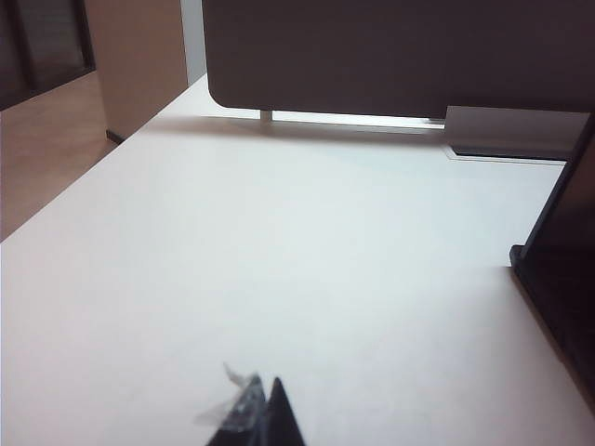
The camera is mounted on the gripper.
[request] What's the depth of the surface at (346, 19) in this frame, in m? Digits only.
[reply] 0.664
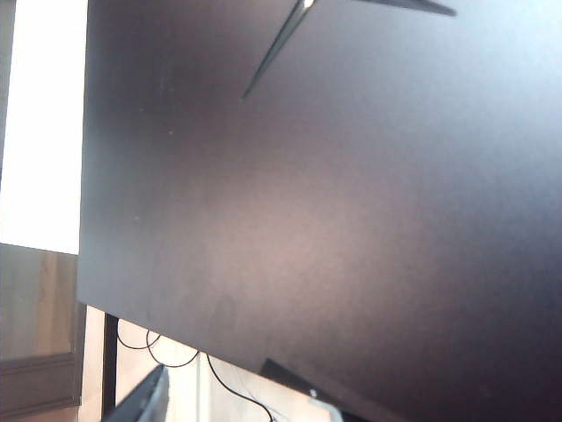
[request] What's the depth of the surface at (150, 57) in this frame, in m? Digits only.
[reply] 0.174
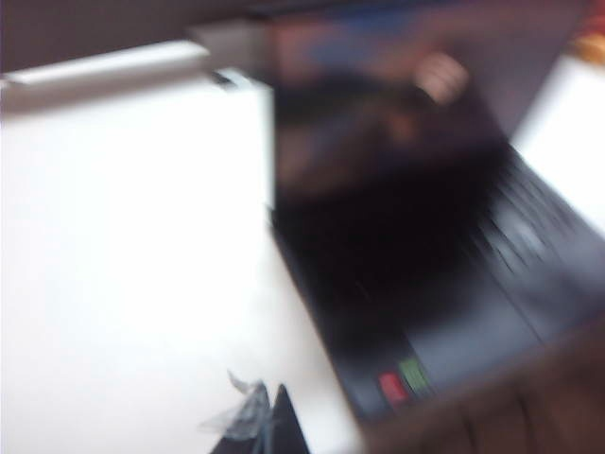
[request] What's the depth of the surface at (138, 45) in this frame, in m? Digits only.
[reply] 0.725
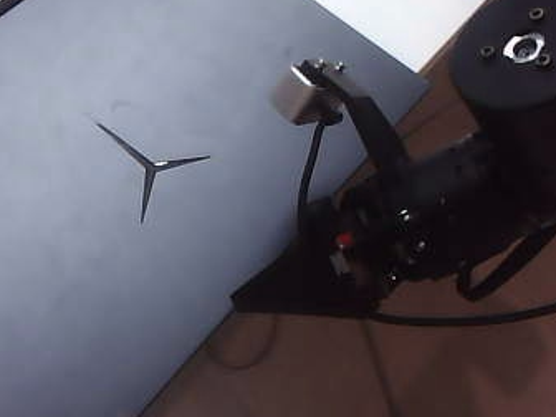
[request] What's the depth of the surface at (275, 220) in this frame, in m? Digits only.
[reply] 0.460
